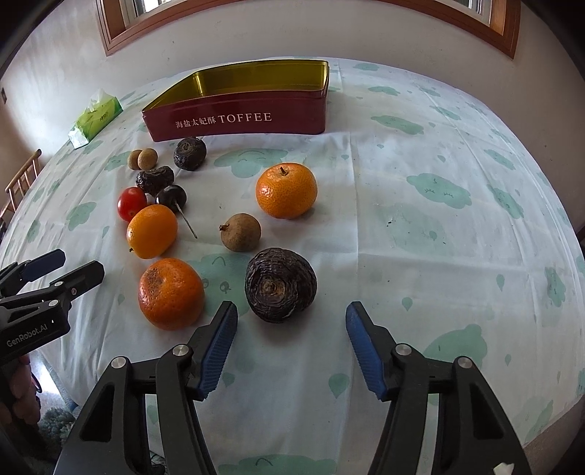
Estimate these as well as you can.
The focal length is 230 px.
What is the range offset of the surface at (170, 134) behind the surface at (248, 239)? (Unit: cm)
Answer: roughly 9 centimeters
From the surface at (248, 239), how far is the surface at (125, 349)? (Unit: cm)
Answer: roughly 12 centimeters
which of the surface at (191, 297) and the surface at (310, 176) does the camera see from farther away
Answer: the surface at (310, 176)
